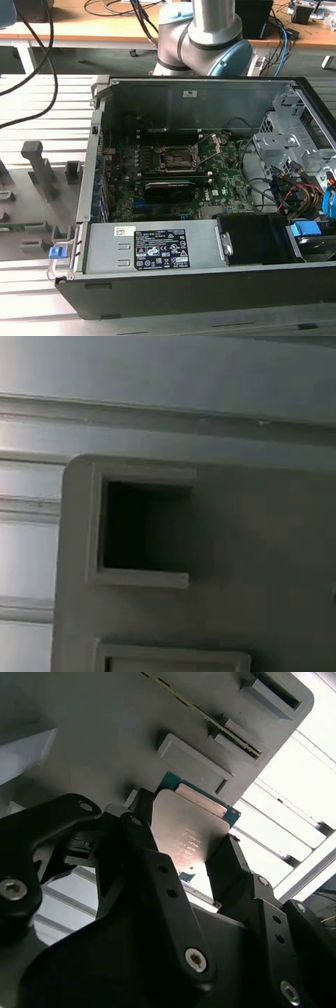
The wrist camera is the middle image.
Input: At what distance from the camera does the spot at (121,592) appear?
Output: It's roughly 219 millimeters from the lens.
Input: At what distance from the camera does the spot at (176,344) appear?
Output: It's roughly 234 millimeters from the lens.
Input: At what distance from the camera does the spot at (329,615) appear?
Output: It's roughly 224 millimeters from the lens.
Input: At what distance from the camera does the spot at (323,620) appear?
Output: It's roughly 223 millimeters from the lens.
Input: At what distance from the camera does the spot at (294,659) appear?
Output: It's roughly 222 millimeters from the lens.
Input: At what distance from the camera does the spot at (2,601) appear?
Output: It's roughly 223 millimeters from the lens.
